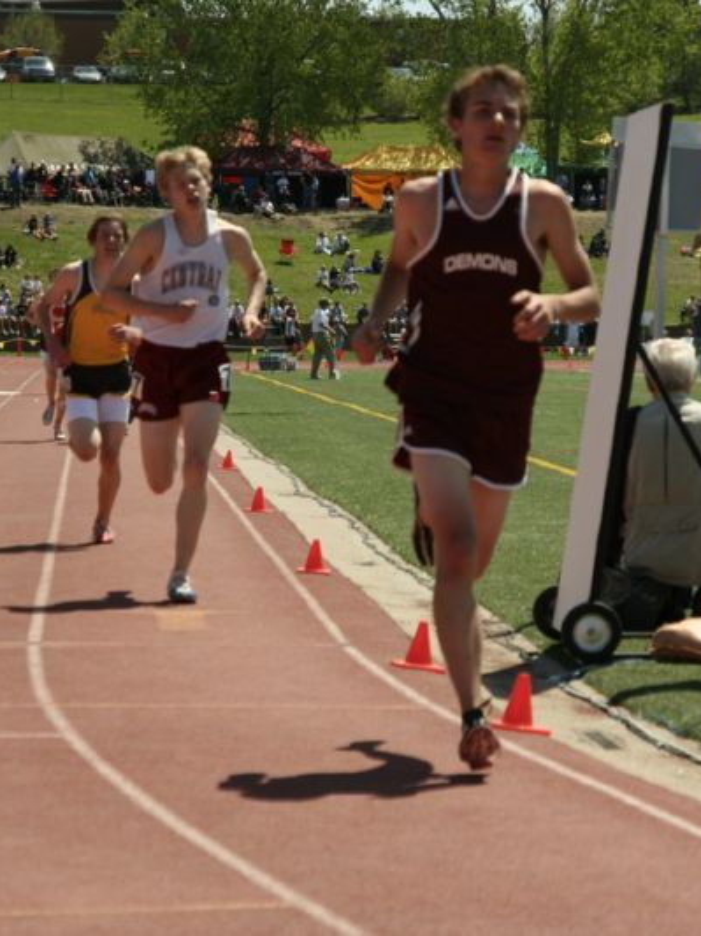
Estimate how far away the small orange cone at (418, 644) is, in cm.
957.0
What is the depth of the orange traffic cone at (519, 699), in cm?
812.5
